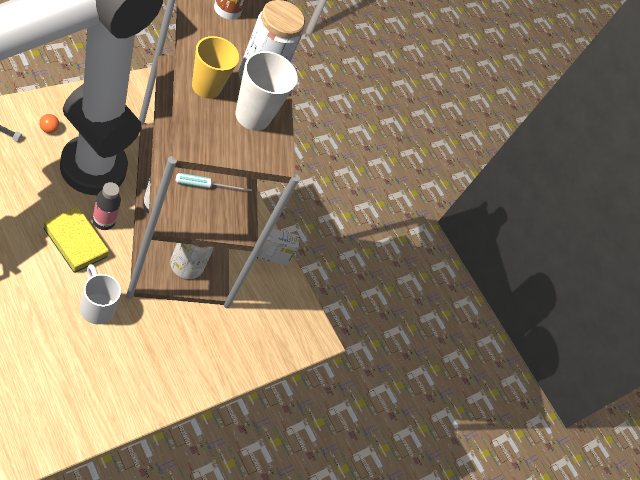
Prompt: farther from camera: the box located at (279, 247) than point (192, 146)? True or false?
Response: true

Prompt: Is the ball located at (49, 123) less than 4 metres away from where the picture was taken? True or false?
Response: true

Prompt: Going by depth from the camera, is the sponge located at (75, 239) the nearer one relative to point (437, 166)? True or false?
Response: true

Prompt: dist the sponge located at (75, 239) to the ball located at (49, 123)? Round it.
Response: 0.3 metres

